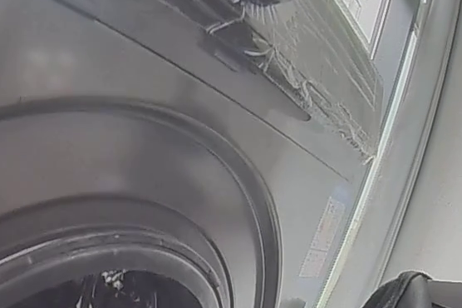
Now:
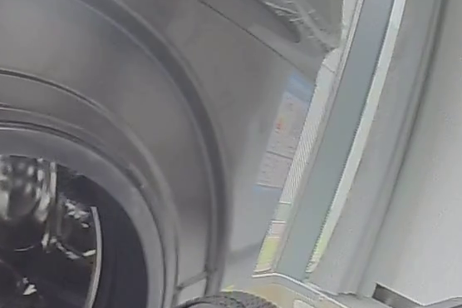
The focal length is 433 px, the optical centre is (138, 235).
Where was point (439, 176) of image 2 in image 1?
[437, 241]
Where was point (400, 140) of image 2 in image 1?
[401, 205]
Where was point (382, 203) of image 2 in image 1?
[381, 266]
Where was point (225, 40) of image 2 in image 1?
[293, 162]
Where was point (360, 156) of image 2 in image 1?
[361, 221]
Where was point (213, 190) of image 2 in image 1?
[266, 286]
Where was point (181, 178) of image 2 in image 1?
[243, 278]
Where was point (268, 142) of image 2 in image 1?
[311, 241]
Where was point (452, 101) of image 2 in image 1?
[451, 169]
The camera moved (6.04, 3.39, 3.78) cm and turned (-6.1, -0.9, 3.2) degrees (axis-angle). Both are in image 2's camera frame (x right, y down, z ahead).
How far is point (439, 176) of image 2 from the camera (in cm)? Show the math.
Match in image 1: (437, 241)
Lens distortion: too large to triangulate
Depth by eye: about 195.0 cm
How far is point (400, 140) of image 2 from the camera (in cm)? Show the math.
Match in image 1: (401, 205)
Lens distortion: too large to triangulate
Depth by eye: about 196.7 cm
